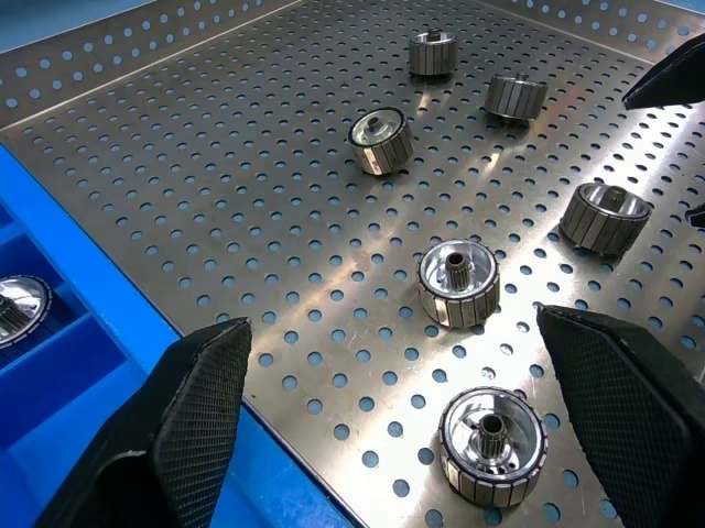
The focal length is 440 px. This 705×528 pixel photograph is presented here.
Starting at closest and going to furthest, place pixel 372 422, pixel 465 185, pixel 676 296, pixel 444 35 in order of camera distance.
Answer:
pixel 372 422
pixel 676 296
pixel 465 185
pixel 444 35

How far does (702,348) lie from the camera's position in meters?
0.203

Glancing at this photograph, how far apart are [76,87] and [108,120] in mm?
50

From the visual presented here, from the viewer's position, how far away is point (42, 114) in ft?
1.066

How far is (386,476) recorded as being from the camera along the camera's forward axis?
0.166 meters

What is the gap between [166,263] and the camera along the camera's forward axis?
0.237 m

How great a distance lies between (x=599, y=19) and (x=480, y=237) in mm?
278

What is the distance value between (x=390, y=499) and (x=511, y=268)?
0.428 ft

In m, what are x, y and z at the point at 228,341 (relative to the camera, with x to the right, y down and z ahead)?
(-0.025, 0.016, 0.090)

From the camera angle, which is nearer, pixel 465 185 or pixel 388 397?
pixel 388 397

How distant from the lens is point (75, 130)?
0.312 meters

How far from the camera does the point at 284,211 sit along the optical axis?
0.848 feet

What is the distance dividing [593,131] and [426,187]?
136 millimetres

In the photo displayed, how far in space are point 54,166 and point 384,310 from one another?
0.804 ft

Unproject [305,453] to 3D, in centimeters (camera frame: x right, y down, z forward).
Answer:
(-1.8, 7.4, 17.0)

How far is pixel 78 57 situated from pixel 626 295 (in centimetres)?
40.2

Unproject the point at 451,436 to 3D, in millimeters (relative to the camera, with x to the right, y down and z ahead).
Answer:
(35, 60, 151)

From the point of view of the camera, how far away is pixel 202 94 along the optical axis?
1.115 feet

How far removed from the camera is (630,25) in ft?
1.183

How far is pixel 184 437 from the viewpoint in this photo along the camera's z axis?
0.220ft

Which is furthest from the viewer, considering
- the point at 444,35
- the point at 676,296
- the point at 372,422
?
the point at 444,35

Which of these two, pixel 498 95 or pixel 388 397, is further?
pixel 498 95

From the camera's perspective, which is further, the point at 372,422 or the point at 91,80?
the point at 91,80
